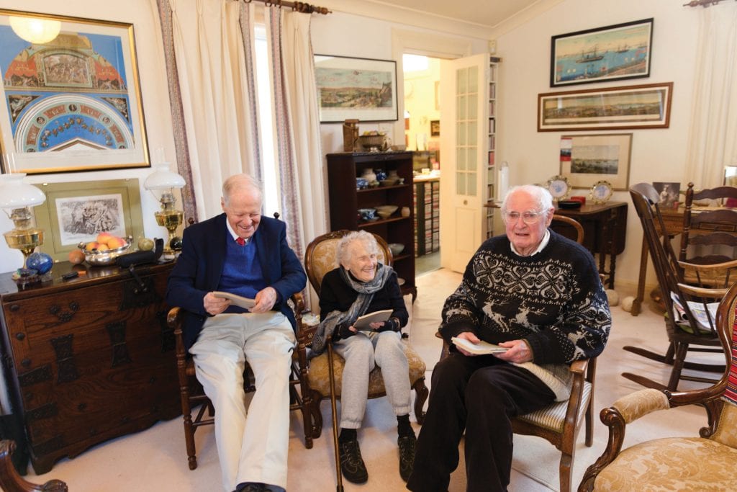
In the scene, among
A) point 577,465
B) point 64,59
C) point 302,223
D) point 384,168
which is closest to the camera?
point 577,465

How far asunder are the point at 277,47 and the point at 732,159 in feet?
11.4

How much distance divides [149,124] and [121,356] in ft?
4.37

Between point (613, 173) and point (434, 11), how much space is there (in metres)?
2.17

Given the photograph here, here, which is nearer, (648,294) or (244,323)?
(244,323)

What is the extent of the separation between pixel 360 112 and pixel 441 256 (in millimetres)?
2090

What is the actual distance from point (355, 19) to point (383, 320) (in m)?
2.65

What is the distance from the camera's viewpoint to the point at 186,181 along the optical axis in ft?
9.46

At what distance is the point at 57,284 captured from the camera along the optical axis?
2182 millimetres

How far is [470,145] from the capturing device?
4.82m

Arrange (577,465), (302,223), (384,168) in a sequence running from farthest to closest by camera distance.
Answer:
(384,168) → (302,223) → (577,465)

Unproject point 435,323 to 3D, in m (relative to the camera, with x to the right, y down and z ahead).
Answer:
(0.52, 0.61, 3.81)

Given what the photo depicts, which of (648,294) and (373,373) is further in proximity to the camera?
(648,294)

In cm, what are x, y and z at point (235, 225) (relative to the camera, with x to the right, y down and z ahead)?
(-63, -10, 229)

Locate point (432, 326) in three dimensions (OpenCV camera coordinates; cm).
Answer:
(50, 63, 375)

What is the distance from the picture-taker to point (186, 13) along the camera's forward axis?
2.84 m

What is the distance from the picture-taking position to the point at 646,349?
127 inches

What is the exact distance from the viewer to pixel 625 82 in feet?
13.8

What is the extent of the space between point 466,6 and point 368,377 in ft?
11.7

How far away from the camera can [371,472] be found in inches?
83.1

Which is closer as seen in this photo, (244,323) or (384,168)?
(244,323)

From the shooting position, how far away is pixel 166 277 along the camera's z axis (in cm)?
249

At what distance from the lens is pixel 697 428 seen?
231 centimetres
